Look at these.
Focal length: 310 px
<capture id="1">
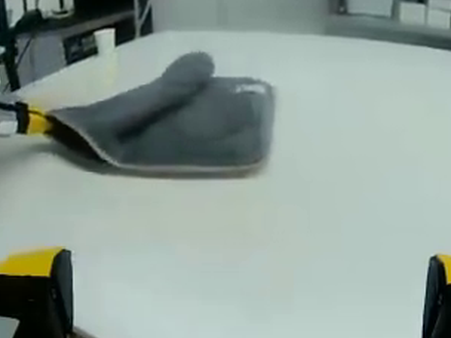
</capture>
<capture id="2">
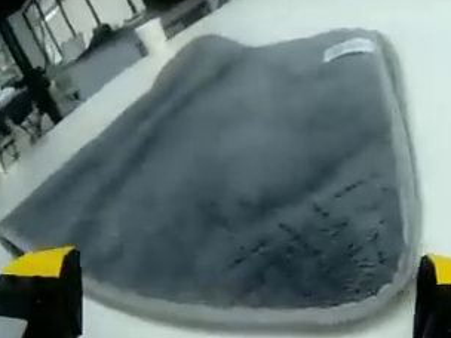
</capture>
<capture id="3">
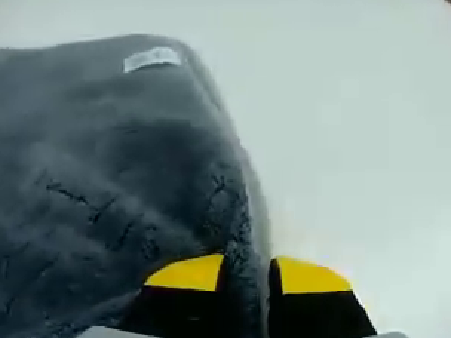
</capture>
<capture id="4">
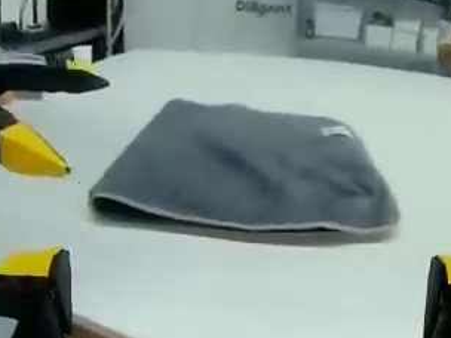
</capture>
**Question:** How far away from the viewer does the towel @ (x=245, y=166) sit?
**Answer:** Around 39.7 centimeters.

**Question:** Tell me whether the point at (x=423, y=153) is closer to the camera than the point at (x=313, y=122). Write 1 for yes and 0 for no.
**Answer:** 1

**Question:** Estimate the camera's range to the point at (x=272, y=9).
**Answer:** Around 256.8 centimeters.

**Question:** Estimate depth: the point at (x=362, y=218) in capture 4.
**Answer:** Around 32.1 centimeters.

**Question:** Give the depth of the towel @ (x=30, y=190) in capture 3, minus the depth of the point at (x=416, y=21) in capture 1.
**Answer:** -178.8 centimeters.

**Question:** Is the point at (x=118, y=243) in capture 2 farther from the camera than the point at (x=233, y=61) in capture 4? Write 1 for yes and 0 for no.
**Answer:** 0

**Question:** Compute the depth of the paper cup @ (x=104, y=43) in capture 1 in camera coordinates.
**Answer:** Around 89.1 centimeters.

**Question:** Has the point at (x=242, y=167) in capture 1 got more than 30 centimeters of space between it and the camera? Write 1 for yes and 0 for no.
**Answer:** 1

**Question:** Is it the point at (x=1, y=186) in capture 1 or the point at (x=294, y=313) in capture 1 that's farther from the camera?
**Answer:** The point at (x=1, y=186) in capture 1.

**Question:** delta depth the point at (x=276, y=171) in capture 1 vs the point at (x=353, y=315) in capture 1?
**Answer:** Around 16.8 centimeters.

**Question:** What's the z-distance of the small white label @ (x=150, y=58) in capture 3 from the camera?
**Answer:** Around 24.9 centimeters.

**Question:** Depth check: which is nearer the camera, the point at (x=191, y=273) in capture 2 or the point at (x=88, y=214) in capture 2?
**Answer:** The point at (x=191, y=273) in capture 2.

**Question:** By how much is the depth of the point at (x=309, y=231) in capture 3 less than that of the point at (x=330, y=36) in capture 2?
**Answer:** 16.1 centimeters.

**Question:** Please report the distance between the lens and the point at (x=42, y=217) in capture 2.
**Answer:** Around 25.0 centimeters.

